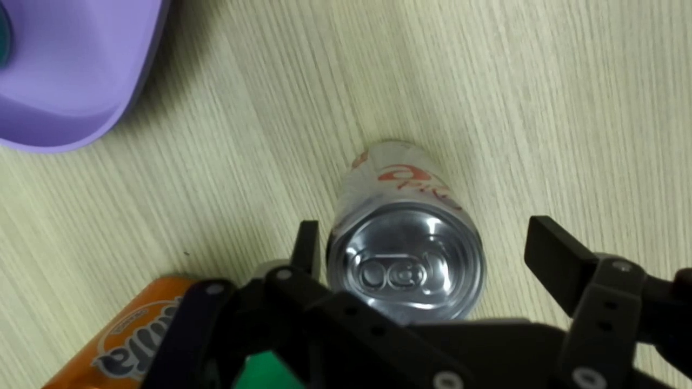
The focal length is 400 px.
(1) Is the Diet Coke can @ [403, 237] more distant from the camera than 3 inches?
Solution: Yes
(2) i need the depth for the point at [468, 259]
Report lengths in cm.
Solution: I'd estimate 13.2 centimetres.
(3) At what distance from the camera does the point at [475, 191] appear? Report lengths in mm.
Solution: It's 234 millimetres away.
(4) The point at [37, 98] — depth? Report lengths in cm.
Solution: I'd estimate 23.0 centimetres.
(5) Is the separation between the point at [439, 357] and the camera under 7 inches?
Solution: Yes
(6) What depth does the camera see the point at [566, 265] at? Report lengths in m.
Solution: The point at [566, 265] sits about 0.131 metres away.
